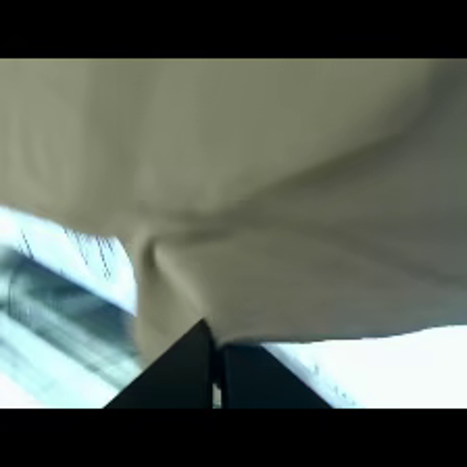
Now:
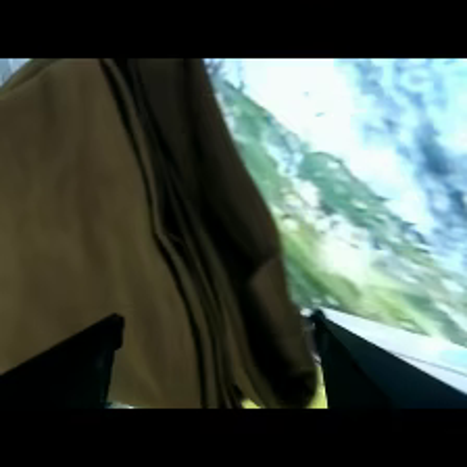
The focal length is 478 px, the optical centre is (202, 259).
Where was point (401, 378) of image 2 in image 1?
on the gripper
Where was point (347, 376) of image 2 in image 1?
on the gripper
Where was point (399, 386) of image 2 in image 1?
on the gripper
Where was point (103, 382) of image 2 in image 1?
on the gripper
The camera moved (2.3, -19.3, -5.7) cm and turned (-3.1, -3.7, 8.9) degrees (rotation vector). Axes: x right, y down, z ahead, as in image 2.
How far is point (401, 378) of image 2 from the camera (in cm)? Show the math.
Same point in image 1: it moves with the camera, so can't triangulate
Estimated depth ≈ 11.7 cm
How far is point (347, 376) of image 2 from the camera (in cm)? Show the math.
Same point in image 1: it moves with the camera, so can't triangulate
Estimated depth ≈ 13.5 cm
